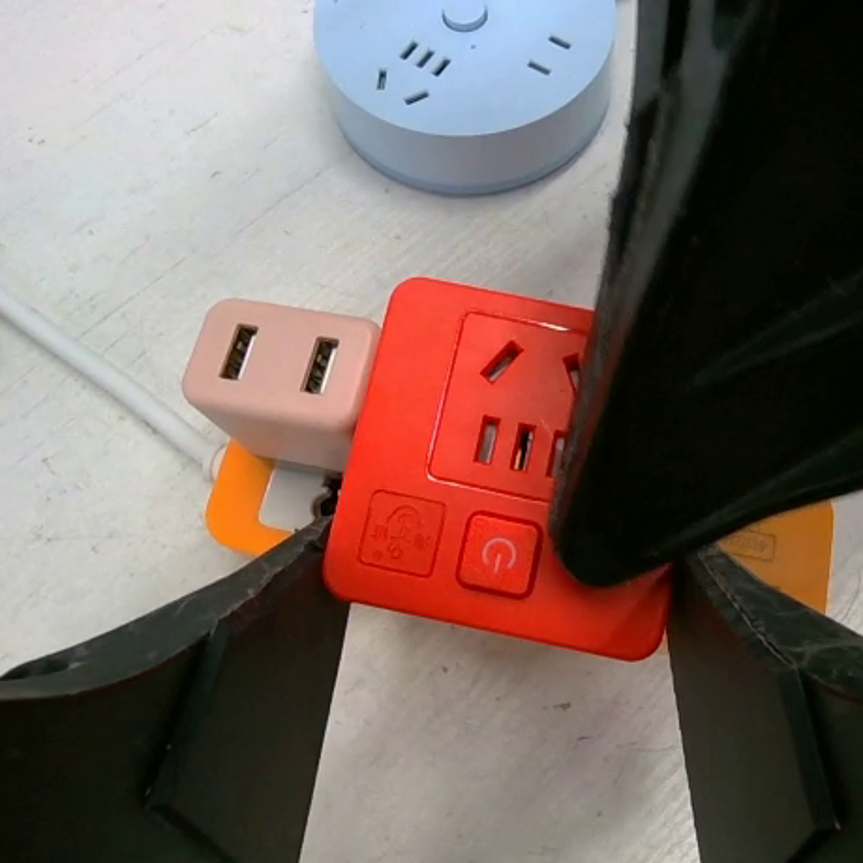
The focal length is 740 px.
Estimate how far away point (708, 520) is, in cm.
10.0
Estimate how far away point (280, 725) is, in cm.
10.7
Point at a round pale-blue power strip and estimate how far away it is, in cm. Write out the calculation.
Position in the image: (458, 94)
Edges: (333, 97), (608, 97)
Apparent size = 608 − 333 = 275 px
True size ≈ 9.1 cm
Depth = focal length × true size ÷ apparent size = 740 × 9.1 ÷ 275 = 24.5 cm
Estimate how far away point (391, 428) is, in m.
0.13
